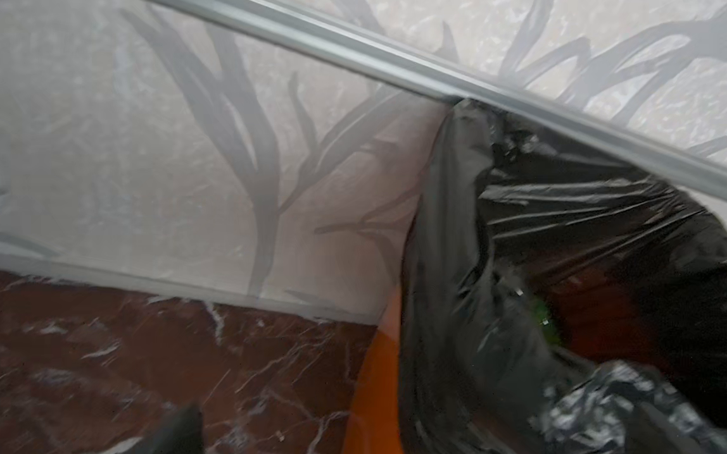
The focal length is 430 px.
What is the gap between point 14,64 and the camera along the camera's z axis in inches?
17.26

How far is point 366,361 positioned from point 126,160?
36.2 centimetres

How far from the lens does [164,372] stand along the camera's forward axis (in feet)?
1.778

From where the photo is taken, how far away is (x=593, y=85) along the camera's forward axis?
44.3 cm

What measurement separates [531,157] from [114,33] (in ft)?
1.347

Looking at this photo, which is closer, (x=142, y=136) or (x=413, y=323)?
(x=413, y=323)

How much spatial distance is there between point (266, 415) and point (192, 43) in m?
0.396

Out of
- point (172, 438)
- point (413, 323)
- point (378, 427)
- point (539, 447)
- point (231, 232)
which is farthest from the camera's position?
point (231, 232)

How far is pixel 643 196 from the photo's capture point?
408 millimetres

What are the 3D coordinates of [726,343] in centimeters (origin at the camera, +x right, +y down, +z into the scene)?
(30.3, 9.1, 33.0)

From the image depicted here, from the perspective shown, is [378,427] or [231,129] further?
[231,129]

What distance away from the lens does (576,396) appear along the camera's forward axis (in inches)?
7.06

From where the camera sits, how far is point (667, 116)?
1.532 feet

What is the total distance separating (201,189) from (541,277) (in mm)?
418

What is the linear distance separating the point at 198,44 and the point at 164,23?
0.104ft

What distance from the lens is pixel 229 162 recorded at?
0.515 m

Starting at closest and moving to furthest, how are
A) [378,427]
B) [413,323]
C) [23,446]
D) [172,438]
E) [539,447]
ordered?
[172,438]
[539,447]
[413,323]
[378,427]
[23,446]

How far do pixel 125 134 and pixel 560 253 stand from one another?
493 mm

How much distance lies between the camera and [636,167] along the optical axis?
402 mm

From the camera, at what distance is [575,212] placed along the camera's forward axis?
1.403ft

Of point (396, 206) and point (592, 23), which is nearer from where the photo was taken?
point (592, 23)

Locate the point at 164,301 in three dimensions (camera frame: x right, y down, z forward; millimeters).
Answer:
(-254, 87, 600)

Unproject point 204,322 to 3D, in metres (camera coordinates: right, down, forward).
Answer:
(-0.202, 0.113, 0.598)
